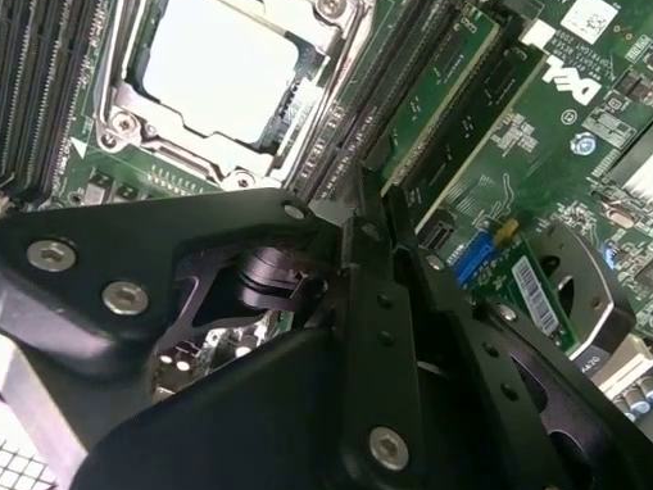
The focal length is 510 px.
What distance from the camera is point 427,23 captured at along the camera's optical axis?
0.510 feet

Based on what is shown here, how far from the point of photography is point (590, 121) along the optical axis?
16.9 centimetres

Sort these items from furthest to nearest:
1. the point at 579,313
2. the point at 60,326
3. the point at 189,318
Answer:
1. the point at 579,313
2. the point at 189,318
3. the point at 60,326

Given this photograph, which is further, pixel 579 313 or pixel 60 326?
pixel 579 313

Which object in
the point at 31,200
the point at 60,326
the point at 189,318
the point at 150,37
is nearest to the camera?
the point at 60,326

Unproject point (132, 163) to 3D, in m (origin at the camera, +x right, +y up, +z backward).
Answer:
(-0.073, 0.031, -0.192)

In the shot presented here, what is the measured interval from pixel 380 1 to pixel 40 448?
0.471ft

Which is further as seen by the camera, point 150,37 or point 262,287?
point 150,37

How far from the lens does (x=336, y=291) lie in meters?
0.104

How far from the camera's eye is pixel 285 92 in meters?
0.167

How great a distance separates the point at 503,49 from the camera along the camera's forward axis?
0.495 feet

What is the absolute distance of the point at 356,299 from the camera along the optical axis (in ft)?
0.307

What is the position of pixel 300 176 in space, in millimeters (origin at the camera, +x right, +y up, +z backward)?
(-9, 25, -187)

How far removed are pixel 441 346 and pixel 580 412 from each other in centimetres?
2.9

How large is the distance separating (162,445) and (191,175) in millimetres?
143

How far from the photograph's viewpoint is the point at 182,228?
9.4 cm

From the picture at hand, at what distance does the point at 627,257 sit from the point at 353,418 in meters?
0.172

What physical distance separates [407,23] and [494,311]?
9.4 cm

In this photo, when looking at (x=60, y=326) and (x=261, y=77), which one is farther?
(x=261, y=77)

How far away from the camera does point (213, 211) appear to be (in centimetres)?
10.4

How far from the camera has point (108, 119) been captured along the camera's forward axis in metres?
0.179

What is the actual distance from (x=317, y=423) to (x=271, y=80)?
12.2 cm

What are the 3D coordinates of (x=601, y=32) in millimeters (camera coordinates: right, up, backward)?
(86, 66, -153)
